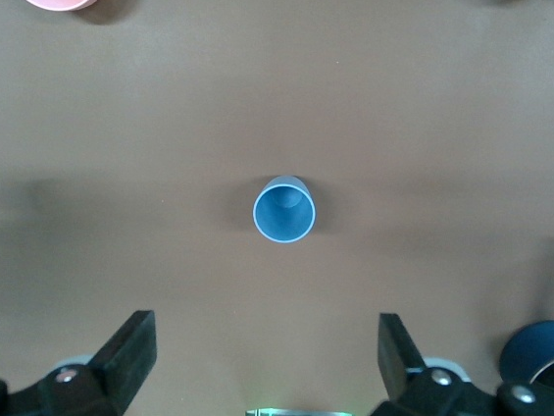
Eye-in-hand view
Q1. how far is the sky-blue cup at (283, 207) in front of gripper along the direction its pointing
A1. about 41.9 cm

